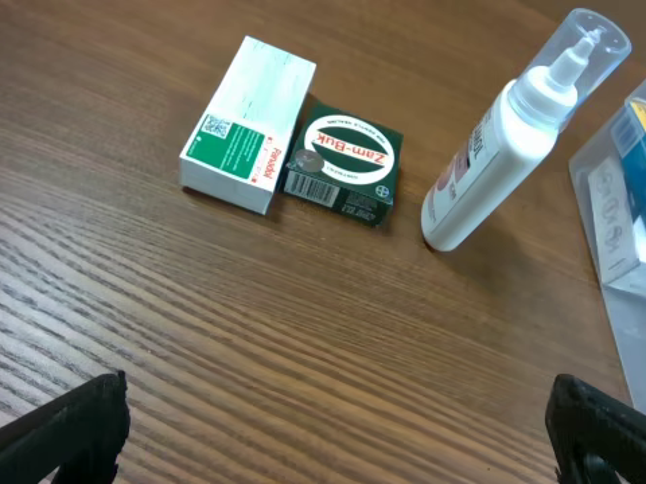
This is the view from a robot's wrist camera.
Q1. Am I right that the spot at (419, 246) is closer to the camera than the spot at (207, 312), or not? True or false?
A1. False.

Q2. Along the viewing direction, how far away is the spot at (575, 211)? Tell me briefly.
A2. The distance between the lens and the spot at (575, 211) is 33.2 centimeters.

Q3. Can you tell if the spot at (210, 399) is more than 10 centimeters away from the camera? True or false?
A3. True.

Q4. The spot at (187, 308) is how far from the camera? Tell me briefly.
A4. The depth of the spot at (187, 308) is 21.2 centimeters.

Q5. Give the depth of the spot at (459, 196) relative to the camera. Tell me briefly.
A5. Looking through the camera, the spot at (459, 196) is about 23.3 centimeters away.

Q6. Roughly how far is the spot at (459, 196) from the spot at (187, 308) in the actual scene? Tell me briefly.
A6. The straight-line distance between the spot at (459, 196) and the spot at (187, 308) is 15.1 centimeters.

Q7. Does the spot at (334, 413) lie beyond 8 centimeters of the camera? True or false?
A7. True.

